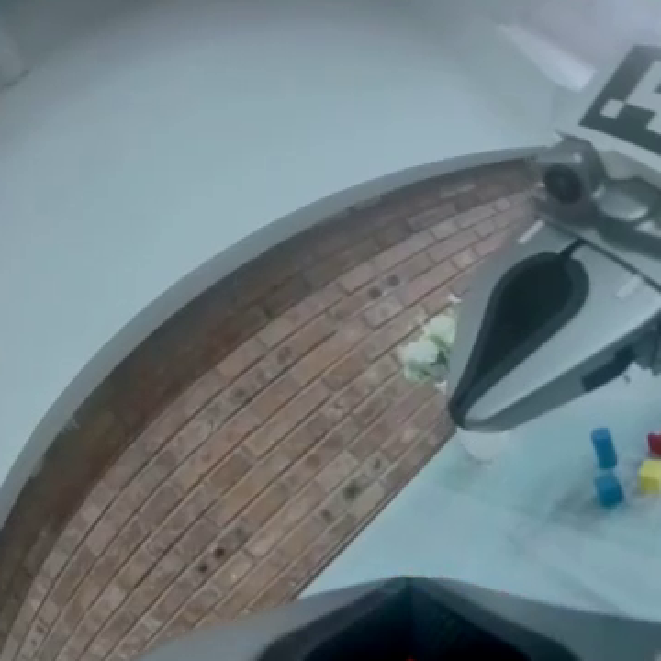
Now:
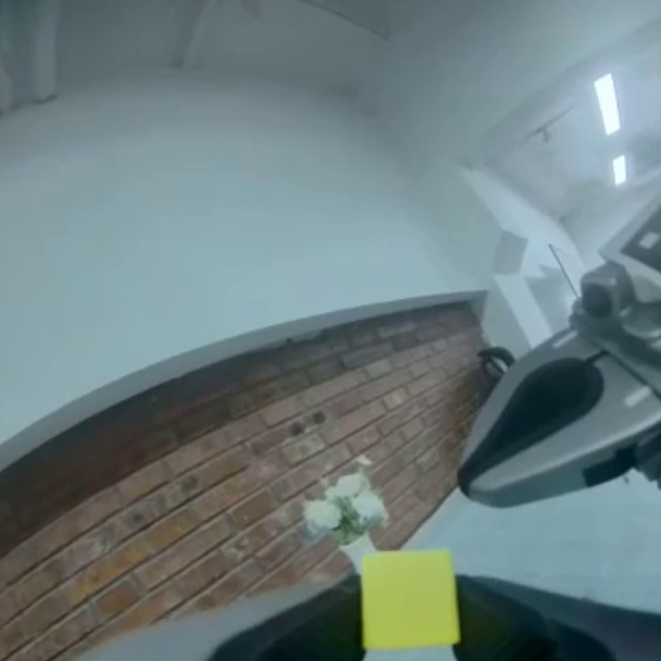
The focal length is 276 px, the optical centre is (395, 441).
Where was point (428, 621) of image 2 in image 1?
moved
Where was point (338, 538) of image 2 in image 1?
[437, 374]
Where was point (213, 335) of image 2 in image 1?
[285, 207]
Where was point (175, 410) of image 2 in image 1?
[257, 289]
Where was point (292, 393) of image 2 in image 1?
[365, 259]
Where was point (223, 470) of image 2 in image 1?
[312, 338]
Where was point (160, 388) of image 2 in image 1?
[238, 272]
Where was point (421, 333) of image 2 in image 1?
[482, 193]
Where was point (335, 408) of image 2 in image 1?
[407, 271]
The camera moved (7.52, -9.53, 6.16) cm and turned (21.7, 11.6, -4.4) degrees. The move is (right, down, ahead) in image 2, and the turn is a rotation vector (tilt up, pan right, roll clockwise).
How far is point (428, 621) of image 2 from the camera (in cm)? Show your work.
Same point in image 1: it moved, so can't triangulate
Estimated depth ≈ 8.6 cm
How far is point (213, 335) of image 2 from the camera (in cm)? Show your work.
Same point in image 1: (285, 207)
Lens distortion: too large to triangulate
Estimated depth ≈ 49.6 cm
